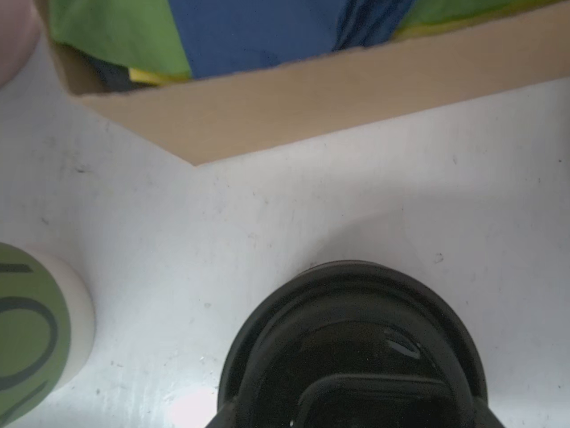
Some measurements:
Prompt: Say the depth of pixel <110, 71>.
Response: 9.6 cm

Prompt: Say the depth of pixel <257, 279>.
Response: 13.3 cm

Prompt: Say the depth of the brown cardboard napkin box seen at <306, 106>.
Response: 10.4 cm

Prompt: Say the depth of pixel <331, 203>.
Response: 13.1 cm

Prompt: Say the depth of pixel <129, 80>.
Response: 9.6 cm

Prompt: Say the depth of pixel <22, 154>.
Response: 15.4 cm

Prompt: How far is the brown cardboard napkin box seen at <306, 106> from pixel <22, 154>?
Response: 13.3 cm

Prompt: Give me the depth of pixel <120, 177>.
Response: 14.7 cm

